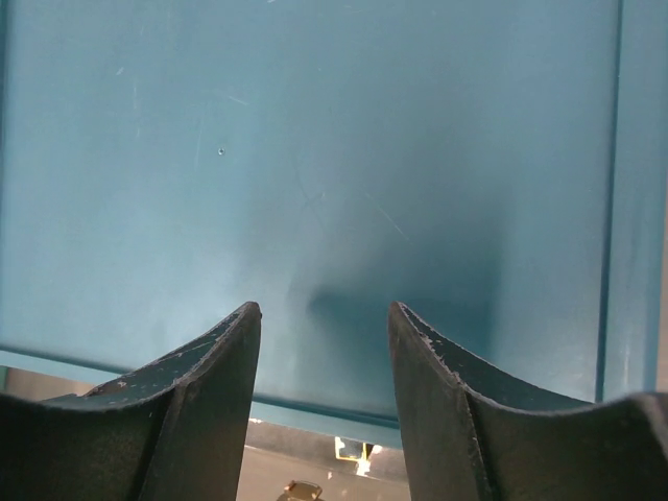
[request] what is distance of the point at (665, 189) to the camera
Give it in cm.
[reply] The point at (665, 189) sits about 12.6 cm away.
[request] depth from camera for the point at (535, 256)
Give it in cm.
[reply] That's 13.9 cm.
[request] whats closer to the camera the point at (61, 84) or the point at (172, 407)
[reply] The point at (172, 407) is closer to the camera.
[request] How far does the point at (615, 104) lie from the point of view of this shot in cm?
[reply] Maybe 13.2 cm.
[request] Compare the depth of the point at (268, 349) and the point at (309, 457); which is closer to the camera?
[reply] The point at (268, 349) is closest.
